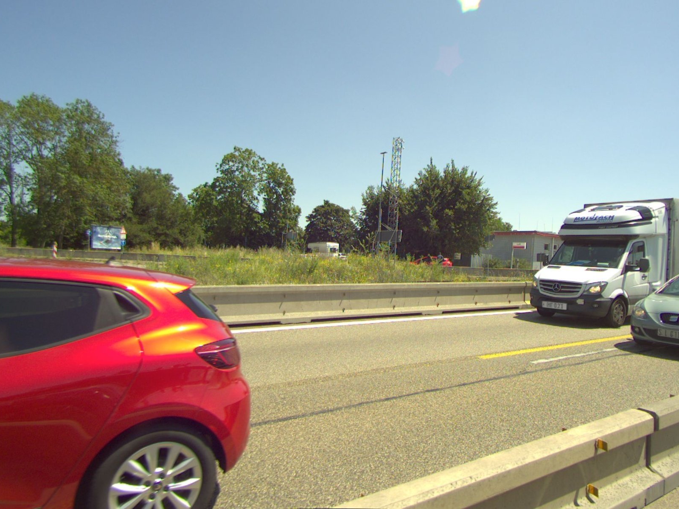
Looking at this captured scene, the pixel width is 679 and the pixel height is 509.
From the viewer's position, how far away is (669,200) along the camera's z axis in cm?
1129

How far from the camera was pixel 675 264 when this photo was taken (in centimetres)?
1138

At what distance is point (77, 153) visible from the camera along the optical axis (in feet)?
156

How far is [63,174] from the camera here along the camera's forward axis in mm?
47041

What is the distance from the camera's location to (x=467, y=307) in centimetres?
1193

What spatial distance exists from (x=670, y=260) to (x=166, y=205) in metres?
62.4

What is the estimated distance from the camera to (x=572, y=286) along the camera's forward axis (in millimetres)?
10504

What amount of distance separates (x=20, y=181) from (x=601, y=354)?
197 feet

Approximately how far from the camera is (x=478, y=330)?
27.9ft

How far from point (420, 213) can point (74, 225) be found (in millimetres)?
50672

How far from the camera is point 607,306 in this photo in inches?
393

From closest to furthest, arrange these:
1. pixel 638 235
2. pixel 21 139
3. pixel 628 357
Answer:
pixel 628 357 → pixel 638 235 → pixel 21 139

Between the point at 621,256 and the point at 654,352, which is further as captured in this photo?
the point at 621,256

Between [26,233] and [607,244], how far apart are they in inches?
2283

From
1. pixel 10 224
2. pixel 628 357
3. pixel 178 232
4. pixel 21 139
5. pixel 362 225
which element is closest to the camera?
pixel 628 357

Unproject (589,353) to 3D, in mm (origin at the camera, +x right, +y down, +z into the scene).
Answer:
(4064, 1551, 6796)

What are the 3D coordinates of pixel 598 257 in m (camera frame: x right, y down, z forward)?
(6.80, 0.07, 11.01)

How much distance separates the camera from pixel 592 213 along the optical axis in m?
11.5

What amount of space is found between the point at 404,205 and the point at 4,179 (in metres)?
45.6

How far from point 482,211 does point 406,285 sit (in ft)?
86.2

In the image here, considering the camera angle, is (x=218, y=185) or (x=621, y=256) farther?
(x=218, y=185)

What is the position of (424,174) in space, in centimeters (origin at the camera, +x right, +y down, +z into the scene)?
(737, -665, 3622)
